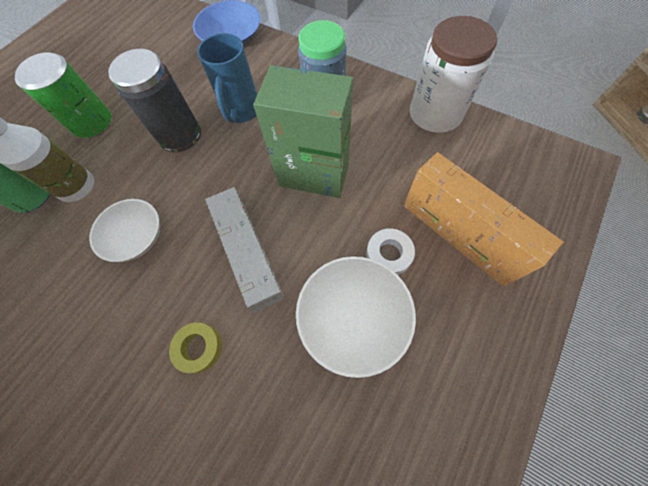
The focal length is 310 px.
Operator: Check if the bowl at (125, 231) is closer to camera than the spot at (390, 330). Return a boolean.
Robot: false
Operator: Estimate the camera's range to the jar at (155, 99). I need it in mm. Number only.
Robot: 427
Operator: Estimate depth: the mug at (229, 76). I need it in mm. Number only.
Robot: 463
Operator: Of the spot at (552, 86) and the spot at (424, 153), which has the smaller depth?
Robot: spot at (424, 153)
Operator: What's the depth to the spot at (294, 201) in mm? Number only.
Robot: 483
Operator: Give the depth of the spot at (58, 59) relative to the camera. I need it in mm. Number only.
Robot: 464
